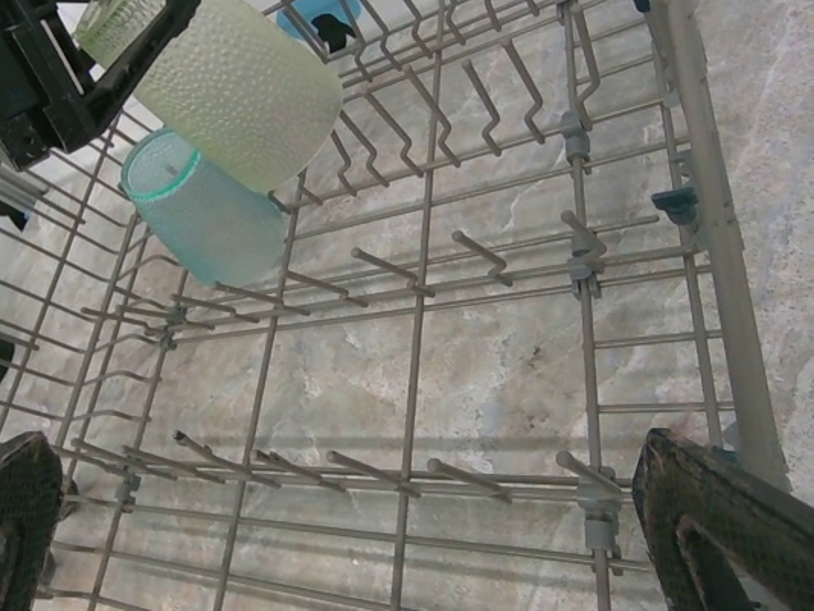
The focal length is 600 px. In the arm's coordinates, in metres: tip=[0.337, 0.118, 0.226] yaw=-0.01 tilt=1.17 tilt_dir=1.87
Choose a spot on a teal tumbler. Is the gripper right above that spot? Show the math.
Teal tumbler: at (197, 207)
Going straight down, the gripper lands at: (656, 588)
Error right in the picture: about -0.170 m
Error up in the picture: about 0.196 m
Picture right, in the arm's axes = (cos(yaw), sin(yaw)) = (cos(-0.01), sin(-0.01)) = (1.000, -0.010)
Picture up, in the arm's axes = (-sin(yaw), cos(yaw)) = (0.010, 1.000)
Move = error right * picture right + error up * picture up = -0.170 * (1.000, -0.010) + 0.196 * (0.010, 1.000) = (-0.168, 0.198) m
New position = tip + move = (0.337, 0.118) + (-0.168, 0.198) = (0.169, 0.316) m
Length of the move = sqrt((-0.168)^2 + 0.198^2) = 0.260 m
Lined up (within 0.02 m)? 0.260 >= 0.02, so no
